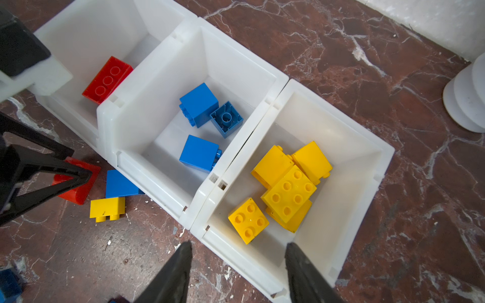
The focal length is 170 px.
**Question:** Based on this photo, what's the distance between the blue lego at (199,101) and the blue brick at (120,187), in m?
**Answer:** Roughly 0.137 m

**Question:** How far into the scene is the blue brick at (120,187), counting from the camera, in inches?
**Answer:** Roughly 8.2 in

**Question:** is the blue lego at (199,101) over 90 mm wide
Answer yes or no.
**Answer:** No

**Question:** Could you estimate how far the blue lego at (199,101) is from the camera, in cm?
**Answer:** Roughly 21.7 cm

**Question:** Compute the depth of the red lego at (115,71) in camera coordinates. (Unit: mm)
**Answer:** Roughly 237 mm

